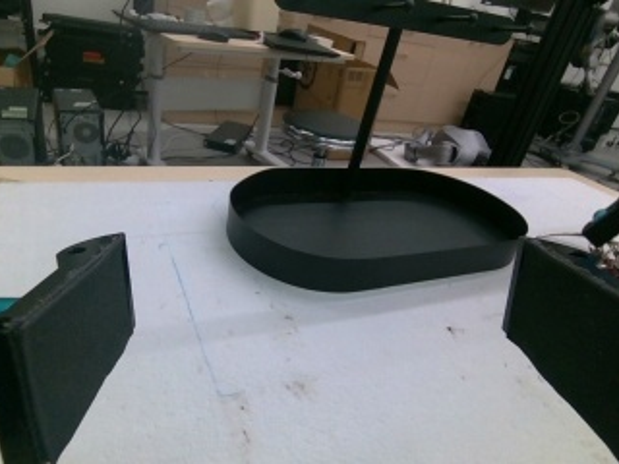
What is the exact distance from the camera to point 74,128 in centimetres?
151.7

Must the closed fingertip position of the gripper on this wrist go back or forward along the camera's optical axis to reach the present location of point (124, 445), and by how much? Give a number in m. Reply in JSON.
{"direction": "forward", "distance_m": 0.068}

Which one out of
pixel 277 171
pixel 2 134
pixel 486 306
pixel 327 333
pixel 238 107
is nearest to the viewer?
pixel 327 333

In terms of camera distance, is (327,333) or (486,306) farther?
(486,306)

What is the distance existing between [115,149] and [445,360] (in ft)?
6.730

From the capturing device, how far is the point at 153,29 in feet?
4.936

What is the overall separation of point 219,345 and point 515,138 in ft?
5.712

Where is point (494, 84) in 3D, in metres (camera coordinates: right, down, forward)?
(1.346, -1.087, 3.180)

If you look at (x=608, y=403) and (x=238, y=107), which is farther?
(x=238, y=107)

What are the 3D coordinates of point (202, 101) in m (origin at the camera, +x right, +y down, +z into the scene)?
(-0.650, -0.787, 2.486)

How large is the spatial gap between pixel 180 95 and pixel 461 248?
2405 mm

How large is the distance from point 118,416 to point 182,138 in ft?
7.955

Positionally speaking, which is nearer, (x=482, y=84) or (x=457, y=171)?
(x=457, y=171)

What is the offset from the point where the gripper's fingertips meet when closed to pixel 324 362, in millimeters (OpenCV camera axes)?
(8, 71, 138)

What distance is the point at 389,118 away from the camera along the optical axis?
10.063ft

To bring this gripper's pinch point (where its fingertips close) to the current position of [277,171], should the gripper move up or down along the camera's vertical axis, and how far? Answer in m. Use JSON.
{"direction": "up", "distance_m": 0.067}

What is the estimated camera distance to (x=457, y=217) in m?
0.470

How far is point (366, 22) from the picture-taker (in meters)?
0.343

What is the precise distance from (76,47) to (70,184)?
2.384 m

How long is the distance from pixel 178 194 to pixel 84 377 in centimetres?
34.5

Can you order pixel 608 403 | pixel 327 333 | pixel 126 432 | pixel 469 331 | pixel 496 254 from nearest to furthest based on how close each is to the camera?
pixel 608 403
pixel 126 432
pixel 327 333
pixel 469 331
pixel 496 254

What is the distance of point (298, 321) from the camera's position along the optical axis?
27.9 centimetres

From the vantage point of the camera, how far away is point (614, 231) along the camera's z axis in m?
0.407

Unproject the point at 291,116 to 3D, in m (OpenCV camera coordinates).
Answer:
(-0.068, -0.407, 1.485)

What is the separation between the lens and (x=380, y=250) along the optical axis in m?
0.378

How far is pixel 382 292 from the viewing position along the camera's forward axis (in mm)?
326

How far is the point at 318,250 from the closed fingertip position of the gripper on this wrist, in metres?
0.243
